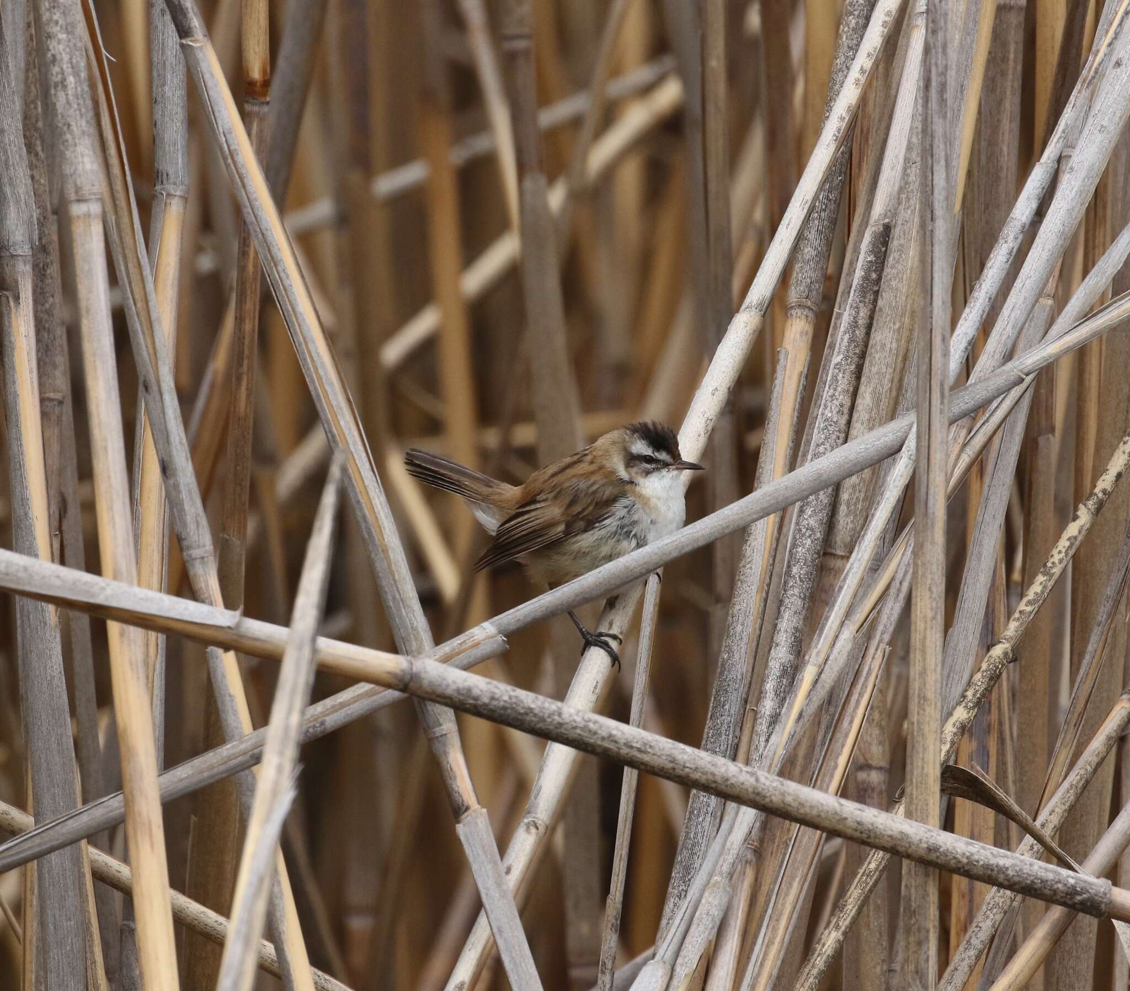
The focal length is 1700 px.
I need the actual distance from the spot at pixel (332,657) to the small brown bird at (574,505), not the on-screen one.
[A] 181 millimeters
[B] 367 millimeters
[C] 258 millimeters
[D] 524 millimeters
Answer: C
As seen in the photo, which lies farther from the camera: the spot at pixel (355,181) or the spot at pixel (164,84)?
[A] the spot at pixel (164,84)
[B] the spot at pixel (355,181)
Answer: B
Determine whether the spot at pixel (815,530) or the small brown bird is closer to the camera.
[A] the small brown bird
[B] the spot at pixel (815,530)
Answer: B
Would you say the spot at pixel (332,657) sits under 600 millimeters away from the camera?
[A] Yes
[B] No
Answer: A
